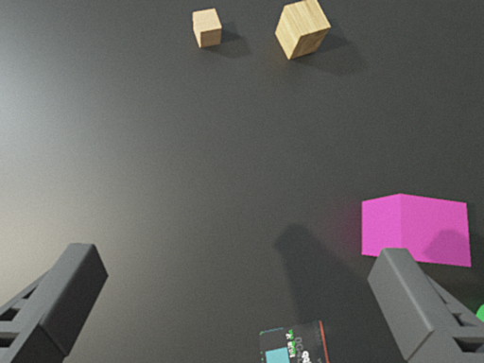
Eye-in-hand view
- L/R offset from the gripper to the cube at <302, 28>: 2.2 in right.
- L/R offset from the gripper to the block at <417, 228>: 5.2 in right.
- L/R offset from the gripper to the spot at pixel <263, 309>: 0.7 in right.
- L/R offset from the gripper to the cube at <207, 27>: 1.2 in left.
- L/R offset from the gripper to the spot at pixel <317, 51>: 3.1 in right.
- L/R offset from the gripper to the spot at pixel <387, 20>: 6.5 in right.
